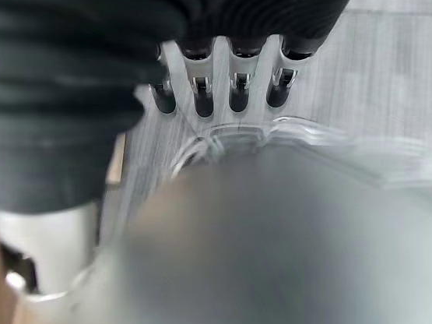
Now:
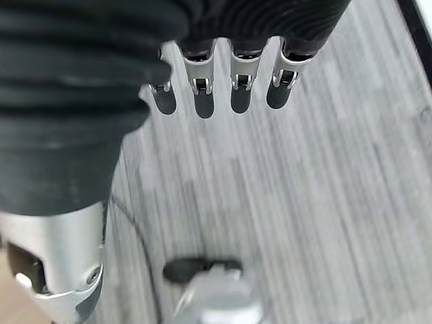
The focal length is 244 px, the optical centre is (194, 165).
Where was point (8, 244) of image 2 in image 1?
on the gripper
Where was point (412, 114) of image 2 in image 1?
out of view
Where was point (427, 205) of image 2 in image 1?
out of view
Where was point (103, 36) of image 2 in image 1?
on the gripper
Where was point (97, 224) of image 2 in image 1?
on the gripper
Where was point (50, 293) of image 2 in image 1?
on the gripper
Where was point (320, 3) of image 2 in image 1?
on the gripper
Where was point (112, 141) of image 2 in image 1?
on the gripper
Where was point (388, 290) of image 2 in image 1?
out of view
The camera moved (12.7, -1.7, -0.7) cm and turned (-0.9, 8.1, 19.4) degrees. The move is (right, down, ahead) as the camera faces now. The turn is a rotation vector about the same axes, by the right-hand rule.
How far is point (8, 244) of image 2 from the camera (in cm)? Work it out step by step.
In image 1: it moves with the camera, so can't triangulate
Depth ~ 7.4 cm
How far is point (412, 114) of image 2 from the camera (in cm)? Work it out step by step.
In image 1: out of view, so can't triangulate
Depth ~ 61.4 cm
